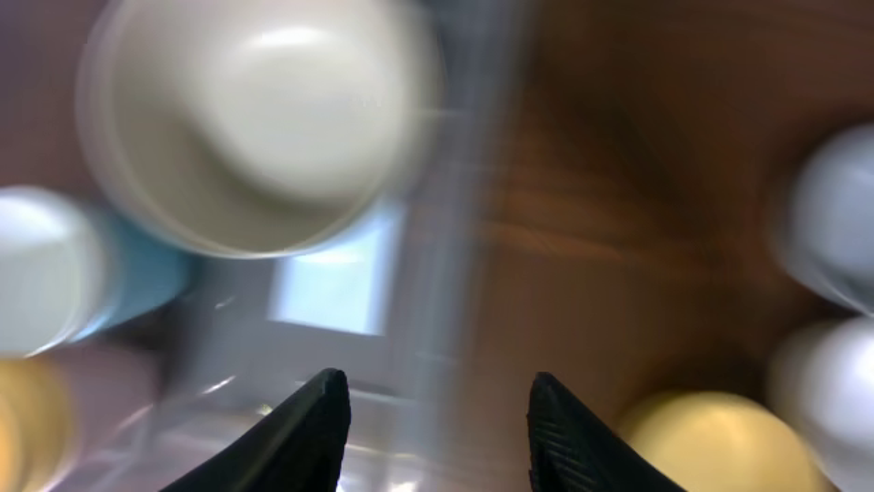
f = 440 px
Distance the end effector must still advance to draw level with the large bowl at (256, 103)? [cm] Along the gripper's pointing direction, the large bowl at (256, 103) lies ahead of the fingertips by 23.1cm.
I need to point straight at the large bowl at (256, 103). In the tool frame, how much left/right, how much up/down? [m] In the gripper's frame, pointing the fingers straight at the large bowl at (256, 103) calls for a shift of 0.118m to the left and 0.035m up.
